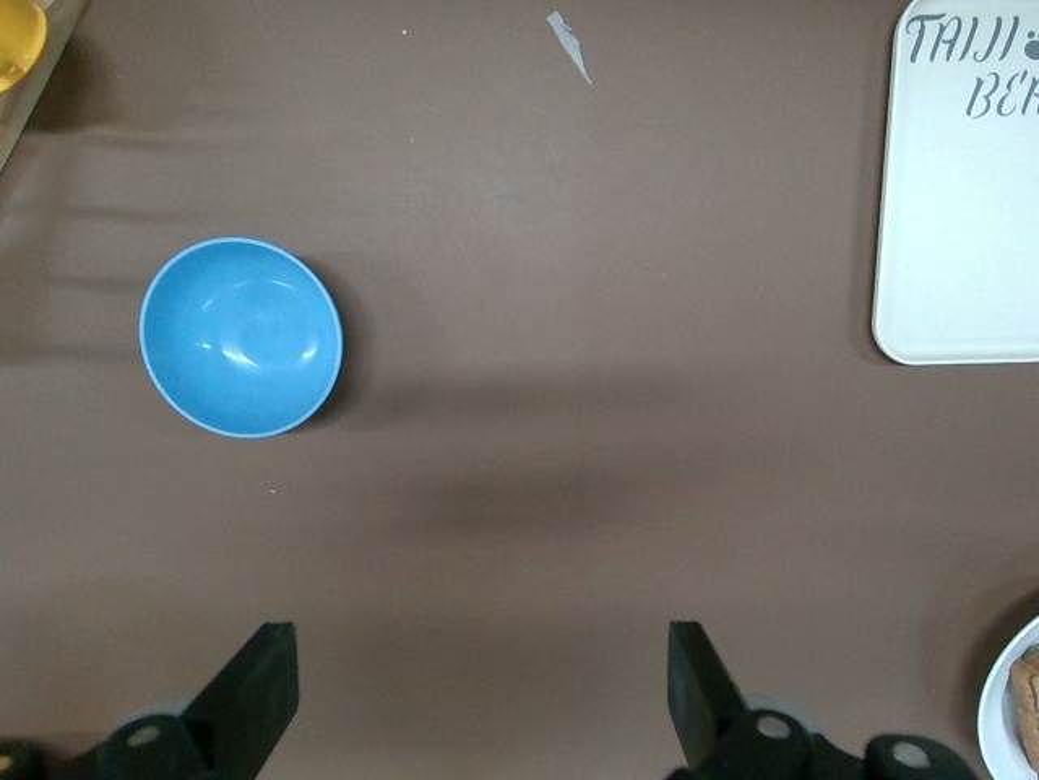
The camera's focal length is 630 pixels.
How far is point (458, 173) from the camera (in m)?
0.454
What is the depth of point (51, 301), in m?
0.465
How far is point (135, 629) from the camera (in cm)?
51.4
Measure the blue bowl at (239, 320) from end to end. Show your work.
Actual size ≈ 13.4 cm
Opposite edges: (167, 264), (314, 411)
Size in pixels = √((314 - 167)² + (411 - 264)²) = 208 px
